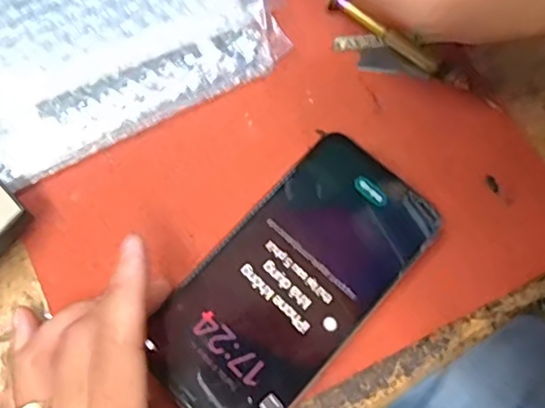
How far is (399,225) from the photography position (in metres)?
0.295

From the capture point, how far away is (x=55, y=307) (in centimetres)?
27.8

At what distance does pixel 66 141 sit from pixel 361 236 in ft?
0.505

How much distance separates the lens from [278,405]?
0.872ft

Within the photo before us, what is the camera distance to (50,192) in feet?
0.963

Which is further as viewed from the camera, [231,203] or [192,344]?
[231,203]

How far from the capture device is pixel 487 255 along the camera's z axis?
301 mm

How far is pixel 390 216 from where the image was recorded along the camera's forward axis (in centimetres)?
29.5

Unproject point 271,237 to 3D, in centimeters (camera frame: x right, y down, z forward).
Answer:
(-0.1, 1.5, 28.6)

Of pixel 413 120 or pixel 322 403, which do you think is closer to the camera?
pixel 322 403

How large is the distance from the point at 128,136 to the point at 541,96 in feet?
0.723

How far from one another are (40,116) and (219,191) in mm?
98

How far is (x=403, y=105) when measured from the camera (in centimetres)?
31.8

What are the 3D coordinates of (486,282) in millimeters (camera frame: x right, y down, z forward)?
(101, 37, 299)

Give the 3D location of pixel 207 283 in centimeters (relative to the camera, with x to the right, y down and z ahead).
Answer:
(-3.0, 3.7, 27.8)

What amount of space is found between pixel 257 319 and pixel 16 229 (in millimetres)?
129

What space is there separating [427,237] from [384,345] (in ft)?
0.181

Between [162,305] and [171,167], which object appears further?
[171,167]

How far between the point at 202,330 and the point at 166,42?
143 mm

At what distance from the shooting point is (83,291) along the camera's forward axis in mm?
283

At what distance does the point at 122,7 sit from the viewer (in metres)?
0.294
